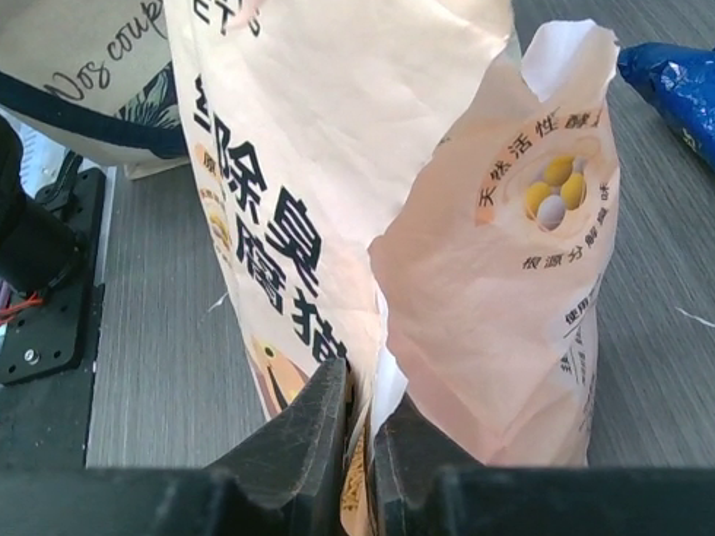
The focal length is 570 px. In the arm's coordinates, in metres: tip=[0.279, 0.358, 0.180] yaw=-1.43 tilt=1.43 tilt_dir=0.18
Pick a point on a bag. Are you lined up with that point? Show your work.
Bag: at (60, 41)
Where the gripper would land, going straight down: (354, 376)
Gap right in the picture ≈ -0.168 m
Gap up in the picture ≈ 0.217 m
Picture right, in the arm's axes = (cos(yaw), sin(yaw)) = (cos(-1.43), sin(-1.43)) = (0.140, -0.990)
Picture up, in the arm's axes = (-sin(yaw), cos(yaw)) = (0.990, 0.140)
Move = gap right × picture right + gap up × picture up = -0.168 × (0.140, -0.990) + 0.217 × (0.990, 0.140) = (0.191, 0.197) m
Target = tip + move = (0.279, 0.358) + (0.191, 0.197) = (0.470, 0.555) m
Distance to move = √(0.191² + 0.197²) = 0.274 m
Lined up (within 0.02 m)? 0.274 ≥ 0.02, so no
